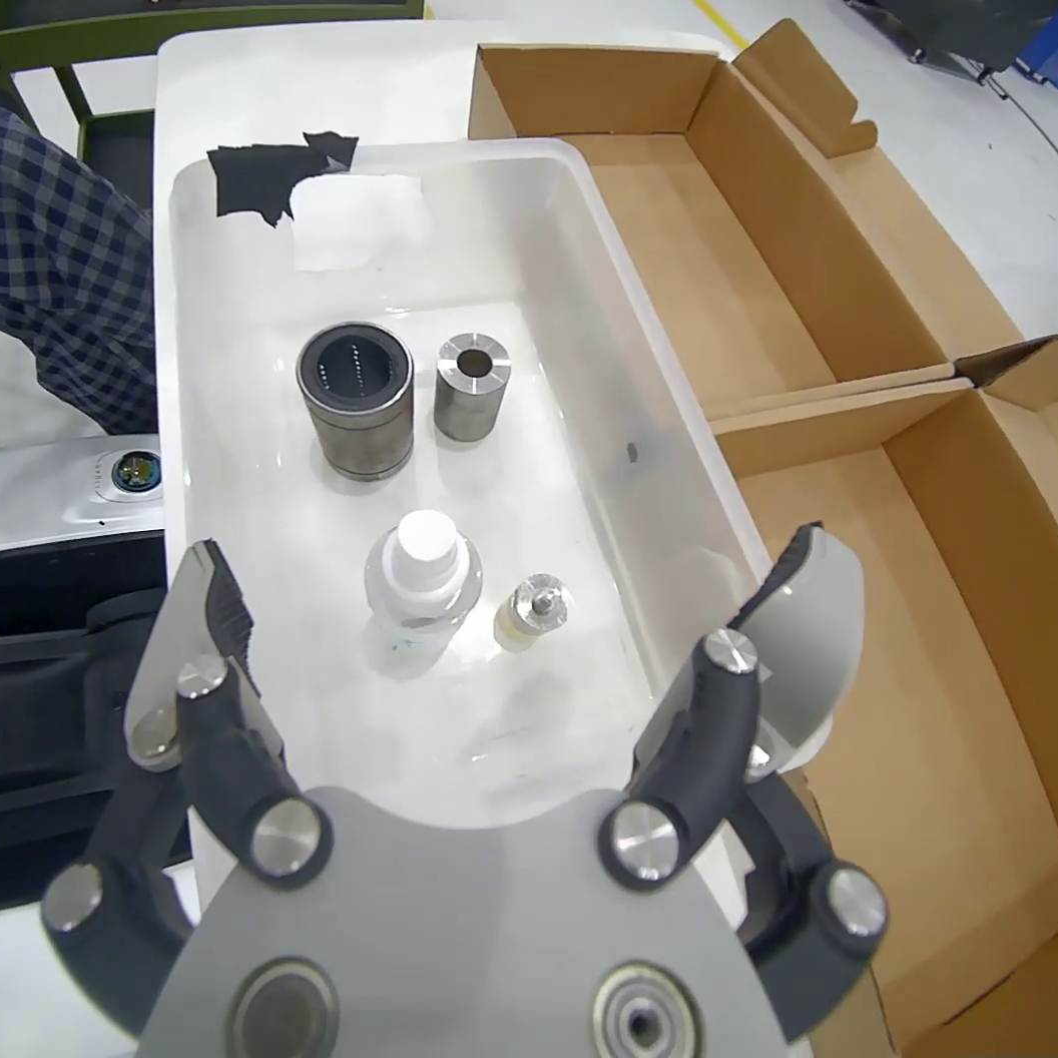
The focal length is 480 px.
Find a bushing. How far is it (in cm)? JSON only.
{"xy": [470, 385], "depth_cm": 23.6}
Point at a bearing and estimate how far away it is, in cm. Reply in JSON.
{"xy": [356, 402], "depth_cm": 20.5}
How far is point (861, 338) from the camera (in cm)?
30.5
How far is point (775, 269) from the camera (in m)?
0.355
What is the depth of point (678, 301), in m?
0.339
